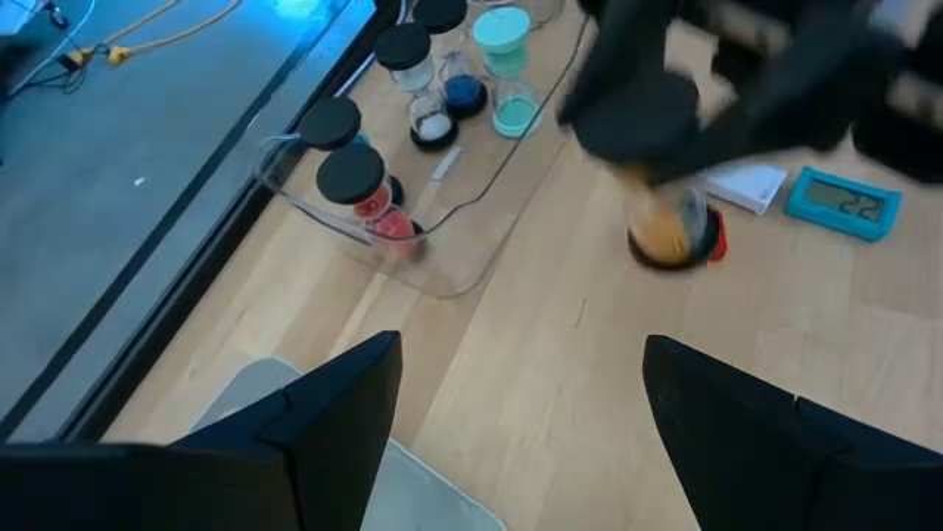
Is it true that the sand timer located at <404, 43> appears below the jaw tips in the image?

no

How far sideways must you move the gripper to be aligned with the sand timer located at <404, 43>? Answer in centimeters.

6.7 left

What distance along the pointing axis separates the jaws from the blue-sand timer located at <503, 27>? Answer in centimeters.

30.2

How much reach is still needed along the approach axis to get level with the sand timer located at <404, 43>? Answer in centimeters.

31.0

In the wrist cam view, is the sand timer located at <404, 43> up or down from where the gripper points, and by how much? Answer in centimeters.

9.5 up

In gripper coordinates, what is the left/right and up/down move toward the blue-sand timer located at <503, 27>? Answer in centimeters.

0.9 right, 10.5 up

